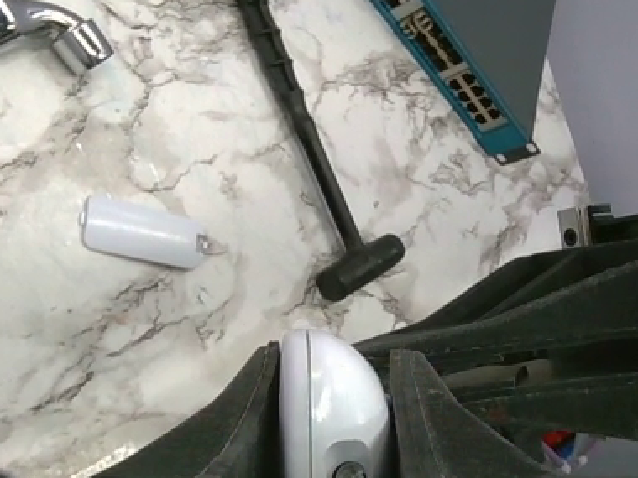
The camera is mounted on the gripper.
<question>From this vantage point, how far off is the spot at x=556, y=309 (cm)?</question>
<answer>approx. 16.3 cm</answer>
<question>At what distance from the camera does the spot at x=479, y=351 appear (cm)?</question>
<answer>approx. 17.1 cm</answer>
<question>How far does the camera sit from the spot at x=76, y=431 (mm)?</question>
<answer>approx. 291 mm</answer>
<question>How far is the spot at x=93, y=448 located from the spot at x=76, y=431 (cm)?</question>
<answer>approx. 1.1 cm</answer>
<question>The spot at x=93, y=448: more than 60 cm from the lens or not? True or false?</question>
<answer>false</answer>
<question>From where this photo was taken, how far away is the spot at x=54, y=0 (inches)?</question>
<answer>approx. 13.2 in</answer>
